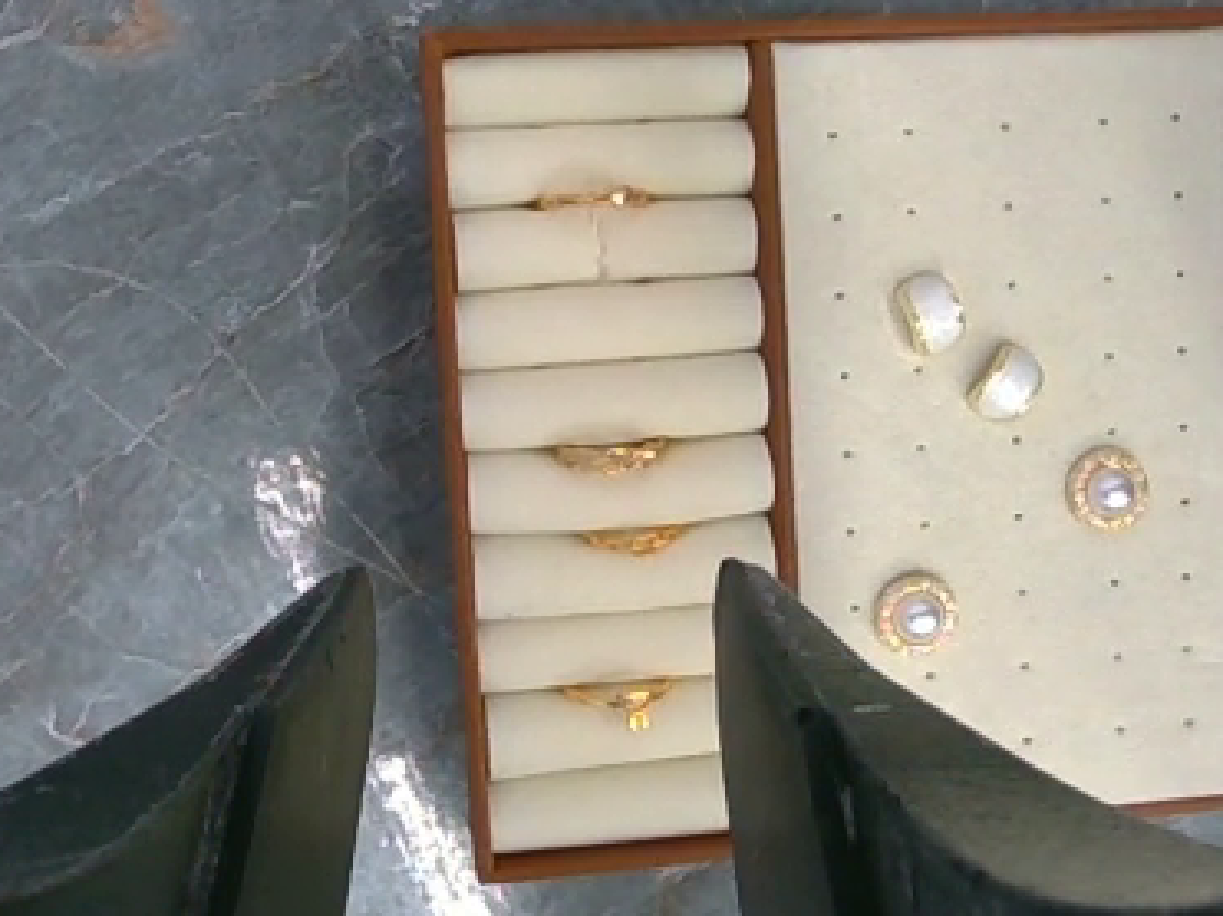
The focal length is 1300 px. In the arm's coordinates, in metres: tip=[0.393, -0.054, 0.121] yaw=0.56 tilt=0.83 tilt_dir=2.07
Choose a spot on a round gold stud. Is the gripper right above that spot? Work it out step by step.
Round gold stud: pixel (914, 614)
Going straight down, the gripper lands at: (514, 518)
Gap right in the picture ≈ 0.075 m
Gap up in the picture ≈ -0.019 m
Picture right, in the arm's axes = (cos(yaw), sin(yaw)) = (cos(0.56), sin(0.56)) = (0.847, 0.531)
Picture up, in the arm's axes = (-sin(yaw), cos(yaw)) = (-0.531, 0.847)
Move = gap right × picture right + gap up × picture up = 0.075 × (0.847, 0.531) + (-0.019) × (-0.531, 0.847) = (0.074, 0.024) m
Goal = tip + move = (0.393, -0.054) + (0.074, 0.024) = (0.467, -0.030) m
Length of the move = √(0.074² + 0.024²) = 0.078 m
Lined up (within 0.02 m)? 0.078 ≥ 0.02, so no
